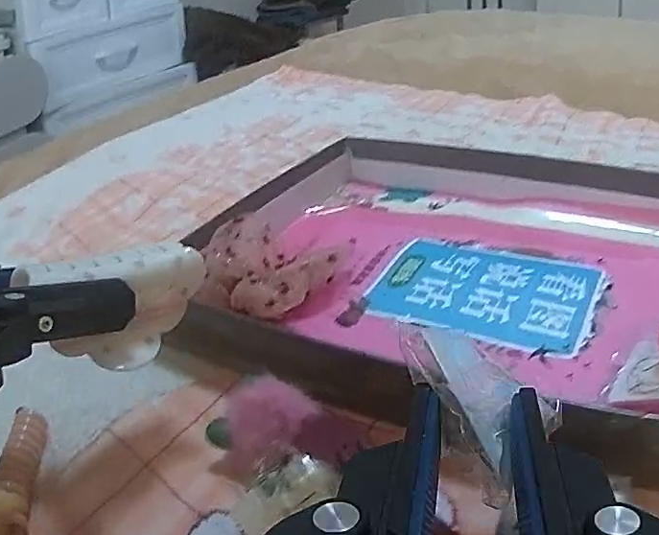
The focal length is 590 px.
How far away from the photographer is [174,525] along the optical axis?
0.205 meters

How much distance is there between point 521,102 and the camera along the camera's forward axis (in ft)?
2.002

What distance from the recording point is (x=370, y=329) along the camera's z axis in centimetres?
30.0

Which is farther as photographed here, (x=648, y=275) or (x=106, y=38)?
(x=106, y=38)

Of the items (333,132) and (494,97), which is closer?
(333,132)

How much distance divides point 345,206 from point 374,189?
0.035 m

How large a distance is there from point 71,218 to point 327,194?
9.21 inches

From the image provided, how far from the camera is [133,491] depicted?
0.726ft

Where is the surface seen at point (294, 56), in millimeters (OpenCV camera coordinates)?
(-81, -402, 1089)

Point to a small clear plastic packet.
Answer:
[461,398]

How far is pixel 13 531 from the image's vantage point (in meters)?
0.199

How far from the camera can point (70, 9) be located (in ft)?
4.483

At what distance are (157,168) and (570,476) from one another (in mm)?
537

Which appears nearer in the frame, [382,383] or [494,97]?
[382,383]

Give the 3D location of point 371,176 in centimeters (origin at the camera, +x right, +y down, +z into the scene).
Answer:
(3.2, -7.1, 46.0)

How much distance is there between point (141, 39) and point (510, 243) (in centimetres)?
153.9

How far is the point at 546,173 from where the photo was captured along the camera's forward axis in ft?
1.251

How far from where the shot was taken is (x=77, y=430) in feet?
0.842
